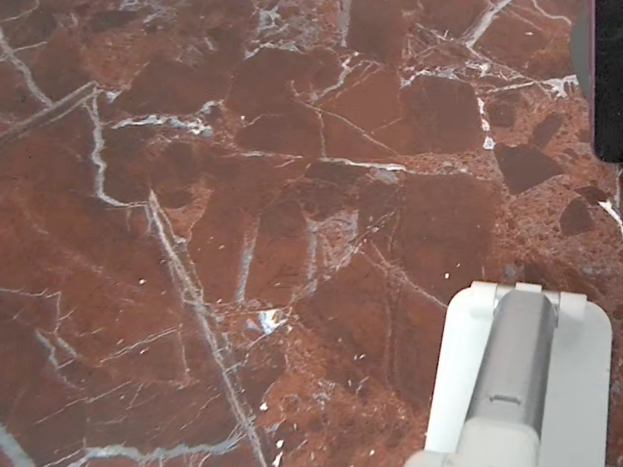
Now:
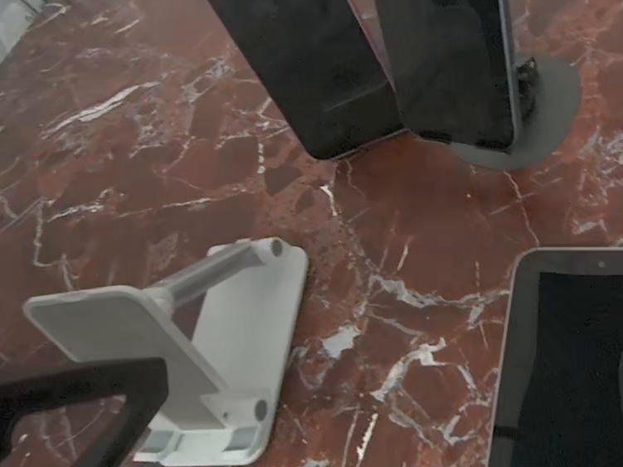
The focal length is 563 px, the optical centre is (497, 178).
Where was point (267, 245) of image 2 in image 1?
[579, 311]
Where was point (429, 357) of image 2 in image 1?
out of view
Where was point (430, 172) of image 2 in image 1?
out of view
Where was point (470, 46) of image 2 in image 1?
out of view
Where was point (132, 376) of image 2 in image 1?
moved
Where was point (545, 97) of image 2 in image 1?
out of view
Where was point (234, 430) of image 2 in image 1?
out of view
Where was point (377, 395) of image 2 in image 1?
out of view
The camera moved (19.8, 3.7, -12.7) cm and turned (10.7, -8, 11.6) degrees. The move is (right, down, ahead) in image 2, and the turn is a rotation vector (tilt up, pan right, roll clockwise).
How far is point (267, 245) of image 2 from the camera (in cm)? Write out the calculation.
Match in image 1: (579, 311)
Lens distortion: small, but non-square pixels can throw off triangulation
Estimated depth ≈ 31.5 cm
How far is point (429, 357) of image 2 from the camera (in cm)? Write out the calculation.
Match in image 1: out of view, so can't triangulate
Estimated depth ≈ 27.7 cm
